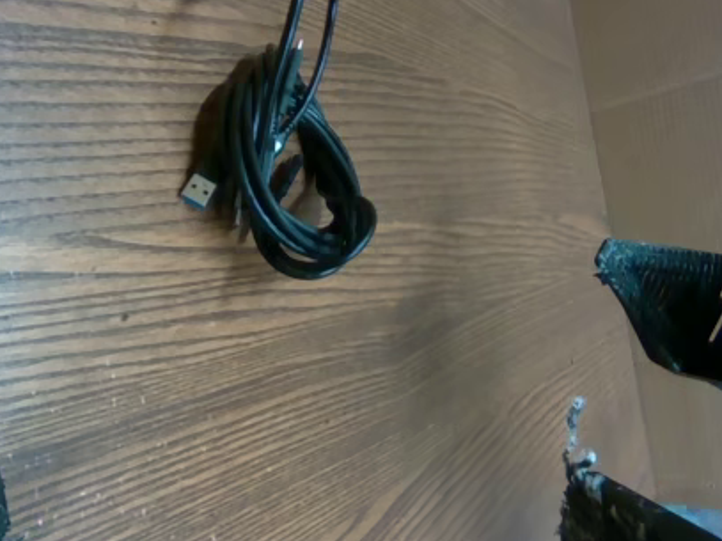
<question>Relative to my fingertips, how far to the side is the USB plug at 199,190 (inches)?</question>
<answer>The side offset from the fingertips to the USB plug at 199,190 works out to 1.6 inches left.</answer>
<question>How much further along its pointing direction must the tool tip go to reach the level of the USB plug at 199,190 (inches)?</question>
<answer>The remaining forward travel before the fingers are even with the USB plug at 199,190 is 7.1 inches.</answer>
